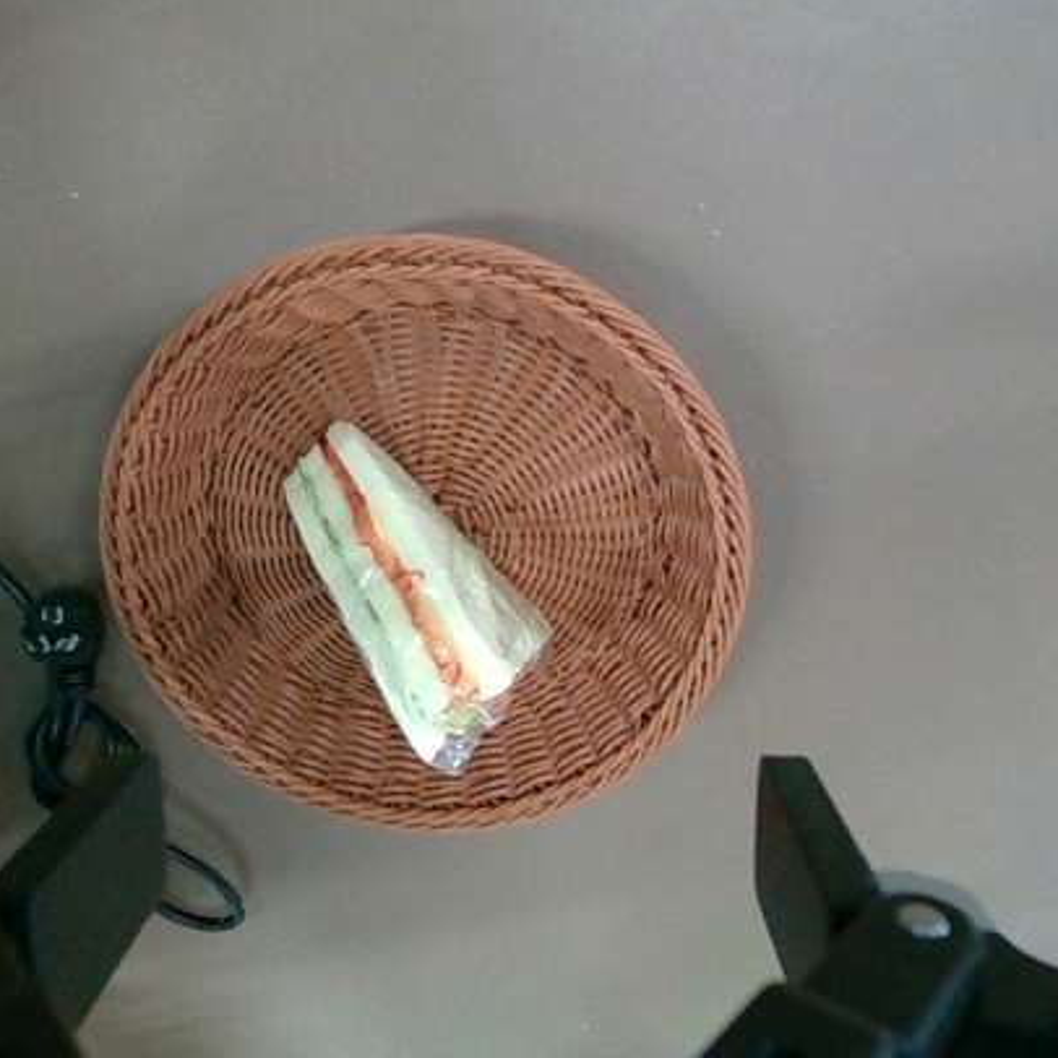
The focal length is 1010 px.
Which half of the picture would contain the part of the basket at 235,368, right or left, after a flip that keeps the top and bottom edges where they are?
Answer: right
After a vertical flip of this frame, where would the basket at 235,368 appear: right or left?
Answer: left
